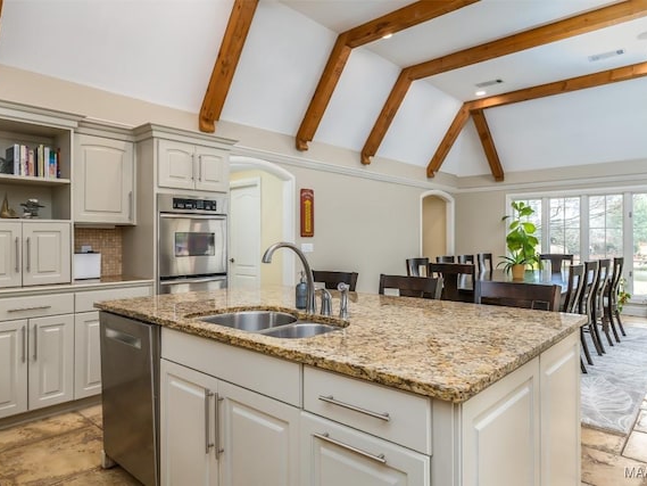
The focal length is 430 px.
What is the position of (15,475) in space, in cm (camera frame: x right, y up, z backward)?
(-173, -131, -248)

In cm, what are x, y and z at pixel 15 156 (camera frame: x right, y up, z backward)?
(-226, 63, -324)

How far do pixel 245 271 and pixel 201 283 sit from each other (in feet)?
7.54

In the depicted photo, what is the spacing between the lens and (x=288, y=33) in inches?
176

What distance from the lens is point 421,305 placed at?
2.31 metres

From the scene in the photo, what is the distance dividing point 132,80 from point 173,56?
0.43 meters

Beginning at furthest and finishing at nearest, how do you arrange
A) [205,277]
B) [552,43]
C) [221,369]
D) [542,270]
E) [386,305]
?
1. [542,270]
2. [552,43]
3. [205,277]
4. [386,305]
5. [221,369]

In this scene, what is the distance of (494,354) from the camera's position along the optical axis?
4.32 ft

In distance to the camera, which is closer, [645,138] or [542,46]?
[542,46]

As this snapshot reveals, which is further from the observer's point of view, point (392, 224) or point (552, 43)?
point (392, 224)

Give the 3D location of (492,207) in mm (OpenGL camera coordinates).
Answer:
(3350, 696, -8489)

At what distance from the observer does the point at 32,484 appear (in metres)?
2.39

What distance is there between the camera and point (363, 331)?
5.42 ft

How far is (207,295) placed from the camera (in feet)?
9.09

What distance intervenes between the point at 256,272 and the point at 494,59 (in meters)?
4.24

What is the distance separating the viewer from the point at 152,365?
6.69 ft

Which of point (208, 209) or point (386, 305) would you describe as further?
point (208, 209)

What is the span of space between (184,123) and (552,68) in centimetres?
483

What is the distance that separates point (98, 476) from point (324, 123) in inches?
179

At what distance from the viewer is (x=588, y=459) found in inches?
98.5

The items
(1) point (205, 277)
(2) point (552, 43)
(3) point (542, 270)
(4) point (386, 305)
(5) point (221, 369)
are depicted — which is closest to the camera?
(5) point (221, 369)

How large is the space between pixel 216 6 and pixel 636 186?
6.87 meters

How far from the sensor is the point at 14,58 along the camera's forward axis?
10.9 feet
